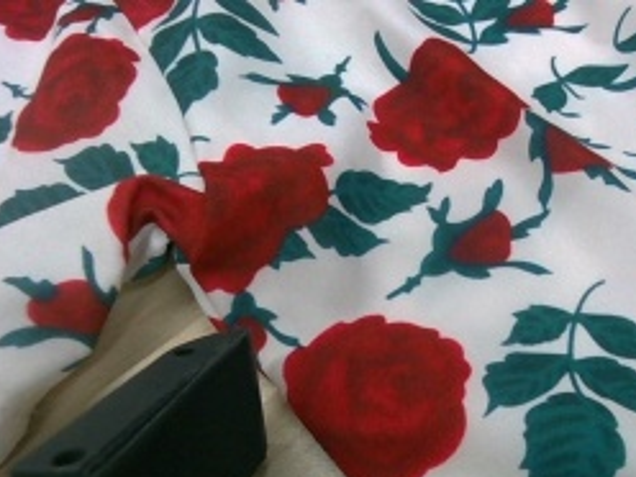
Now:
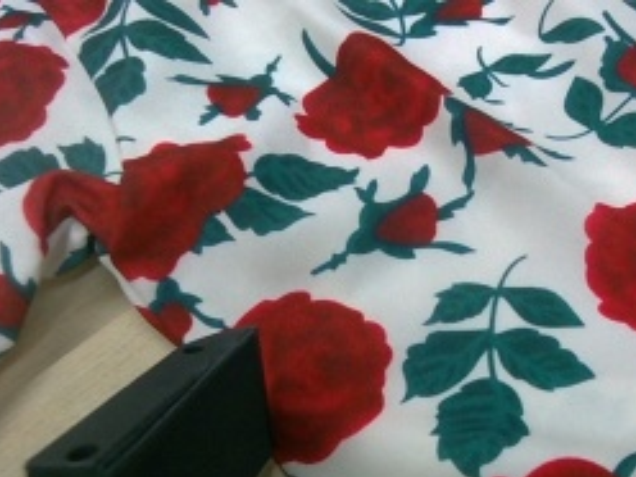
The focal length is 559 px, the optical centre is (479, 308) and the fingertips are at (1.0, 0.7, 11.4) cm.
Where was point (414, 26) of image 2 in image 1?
[484, 33]
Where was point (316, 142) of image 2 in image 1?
[388, 154]
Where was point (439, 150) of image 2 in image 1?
[514, 163]
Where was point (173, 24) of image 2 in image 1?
[243, 19]
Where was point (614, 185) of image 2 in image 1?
out of view
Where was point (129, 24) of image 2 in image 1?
[201, 17]
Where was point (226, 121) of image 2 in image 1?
[297, 122]
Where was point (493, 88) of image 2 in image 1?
[568, 100]
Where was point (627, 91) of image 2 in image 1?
out of view
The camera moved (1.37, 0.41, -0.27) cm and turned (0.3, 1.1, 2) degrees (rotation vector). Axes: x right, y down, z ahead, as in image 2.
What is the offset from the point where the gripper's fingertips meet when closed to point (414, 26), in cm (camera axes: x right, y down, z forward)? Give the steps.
Match in image 1: (484, 33)
Lens distortion: small
Corrected for the turn = (484, 33) rotated by (-0.3, -1.1, -2) degrees = (464, 37)
Shift in x = 464 - 414 = 50 px
Pixels from centre = 464 - 479 = -15 px
Depth = (focal length * move right - pixels from centre * move ahead) / shift = (559 * 1.37 - (-15) * (-0.27)) / 50 = (765.83 - 4.05) / 50 = 761.78 / 50 = 15.2 cm
Right of the camera = (x - centre x) * depth / focal length = (414 - 479) * 15.2 / 559 = -1.8 cm
Down from the camera = (y - centre y) * depth / focal length = (26 - 308) * 15.2 / 559 = -7.7 cm
Offset = (right, down, depth) - fingertips = (-1.8, -7.7, 15.2) - (1.0, 0.7, 11.4) = (-2.8, -8.4, 3.8) cm
If I closed now, would that point be between the fingertips? no
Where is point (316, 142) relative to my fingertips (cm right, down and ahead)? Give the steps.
Match in image 1: (388, 154)
Lens distortion: small
Corrected for the turn = (388, 154) rotated by (-0.3, -1.1, -2) degrees = (372, 160)
Shift in x = 372 - 316 = 56 px
Pixels from centre = 372 - 479 = -107 px
Depth = (focal length * move right - pixels from centre * move ahead) / shift = (559 * 1.37 - (-107) * (-0.27)) / 56 = (765.83 - 28.89) / 56 = 736.94 / 56 = 13.2 cm
Right of the camera = (x - centre x) * depth / focal length = (316 - 479) * 13.2 / 559 = -3.8 cm
Down from the camera = (y - centre y) * depth / focal length = (142 - 308) * 13.2 / 559 = -3.9 cm
Offset = (right, down, depth) - fingertips = (-3.8, -3.9, 13.2) - (1.0, 0.7, 11.4) = (-4.8, -4.6, 1.8) cm
If I closed now, would that point be between the fingertips? no
